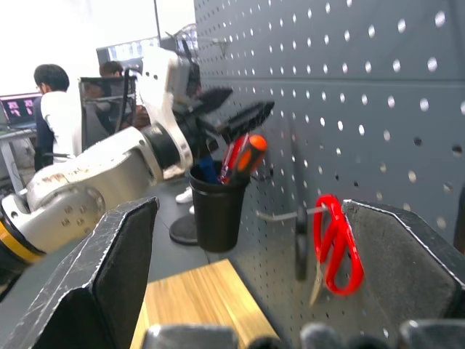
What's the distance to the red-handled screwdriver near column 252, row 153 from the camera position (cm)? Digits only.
34.1

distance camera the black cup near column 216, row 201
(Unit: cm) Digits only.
37.3

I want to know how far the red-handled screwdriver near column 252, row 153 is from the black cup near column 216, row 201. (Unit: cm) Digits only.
8.2

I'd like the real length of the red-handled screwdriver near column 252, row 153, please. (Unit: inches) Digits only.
2.7

